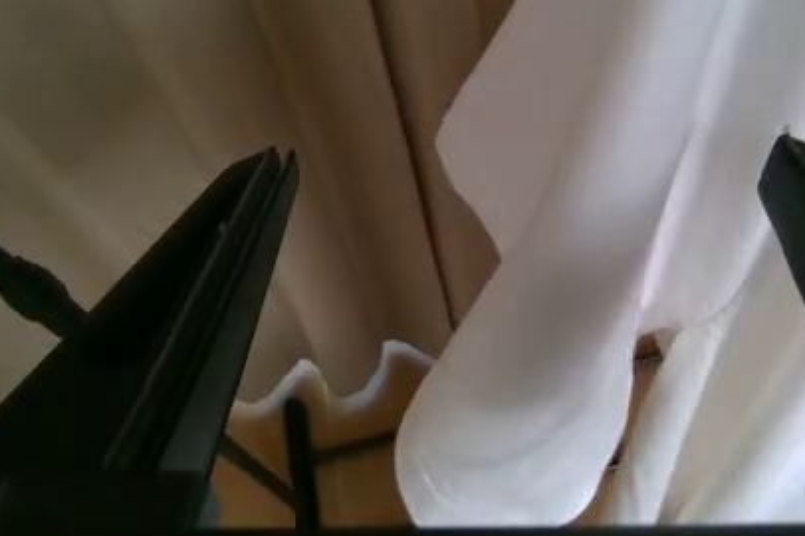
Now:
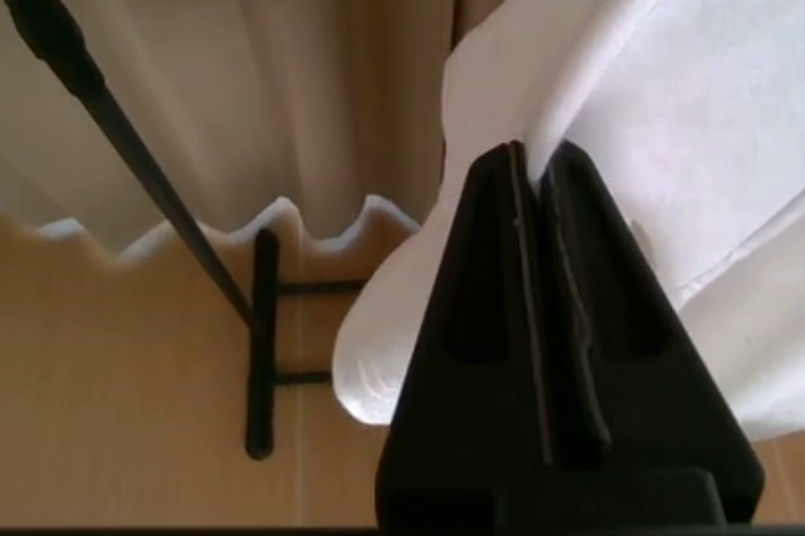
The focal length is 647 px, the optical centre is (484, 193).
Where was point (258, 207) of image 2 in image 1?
[280, 374]
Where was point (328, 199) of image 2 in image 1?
[344, 357]
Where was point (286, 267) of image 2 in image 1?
[318, 433]
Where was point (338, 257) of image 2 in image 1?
[366, 409]
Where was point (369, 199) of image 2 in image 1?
[386, 345]
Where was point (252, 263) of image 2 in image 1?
[284, 435]
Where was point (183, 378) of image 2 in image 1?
out of view
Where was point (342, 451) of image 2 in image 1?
out of view
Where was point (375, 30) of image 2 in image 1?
[349, 195]
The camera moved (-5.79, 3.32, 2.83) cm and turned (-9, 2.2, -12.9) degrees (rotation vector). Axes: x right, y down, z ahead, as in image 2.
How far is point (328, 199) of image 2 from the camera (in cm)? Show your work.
In image 1: (344, 357)
Lens distortion: small
With the camera's turn undone = (344, 357) rotated by (9, -2.2, 12.9) degrees = (300, 217)
Parallax in x = 300 - 328 = -28 px
Pixels from centre = 300 - 484 = -184 px
Depth = (focal length * move right - pixels from centre * move ahead) / parallax = (647 * (-5.79) - (-184) * 2.83) / (-28) = (-3746.13 - (-520.72)) / (-28) = -3225.41 / (-28) = 115.2 cm
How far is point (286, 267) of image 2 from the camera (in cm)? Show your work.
In image 1: (318, 433)
Lens distortion: small
With the camera's turn undone = (318, 433) rotated by (9, -2.2, 12.9) degrees = (261, 282)
Parallax in x = 261 - 286 = -25 px
Pixels from centre = 261 - 484 = -223 px
Depth = (focal length * move right - pixels from centre * move ahead) / parallax = (647 * (-5.79) - (-223) * 2.83) / (-25) = (-3746.13 - (-631.09)) / (-25) = -3115.04 / (-25) = 124.6 cm
